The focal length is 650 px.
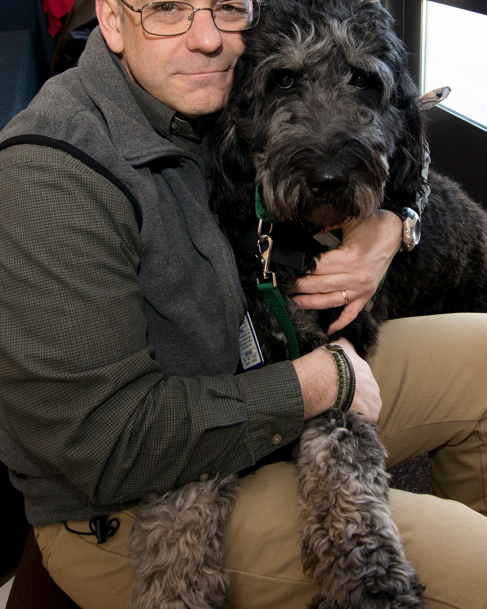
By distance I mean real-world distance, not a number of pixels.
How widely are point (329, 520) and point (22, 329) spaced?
1.88 ft

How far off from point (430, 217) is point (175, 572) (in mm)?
1041

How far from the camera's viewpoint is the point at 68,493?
3.71 ft

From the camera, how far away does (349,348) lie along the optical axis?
133cm

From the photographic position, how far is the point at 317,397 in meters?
1.20

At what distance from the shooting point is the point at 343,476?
45.1 inches

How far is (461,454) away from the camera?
143cm

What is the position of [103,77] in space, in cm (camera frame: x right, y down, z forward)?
(-25, -40, 116)

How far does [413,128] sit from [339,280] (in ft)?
1.21

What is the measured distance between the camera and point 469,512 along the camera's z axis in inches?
43.5

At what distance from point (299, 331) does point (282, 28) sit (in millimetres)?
599

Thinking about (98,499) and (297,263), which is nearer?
(98,499)

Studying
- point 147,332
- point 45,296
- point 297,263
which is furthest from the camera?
point 297,263

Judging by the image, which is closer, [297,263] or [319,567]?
[319,567]

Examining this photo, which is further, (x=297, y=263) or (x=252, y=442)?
(x=297, y=263)

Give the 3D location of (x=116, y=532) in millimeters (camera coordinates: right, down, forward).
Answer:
(-219, 393, 1162)

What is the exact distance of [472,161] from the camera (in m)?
3.21

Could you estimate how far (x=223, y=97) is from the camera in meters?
1.26

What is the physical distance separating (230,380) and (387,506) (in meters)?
0.34

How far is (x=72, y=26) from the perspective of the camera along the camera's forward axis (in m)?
2.85

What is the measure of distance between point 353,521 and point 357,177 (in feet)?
1.91

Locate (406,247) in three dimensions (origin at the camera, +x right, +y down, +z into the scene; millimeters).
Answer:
(392, -138, 1546)

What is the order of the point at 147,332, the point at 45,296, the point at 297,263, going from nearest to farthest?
the point at 45,296
the point at 147,332
the point at 297,263
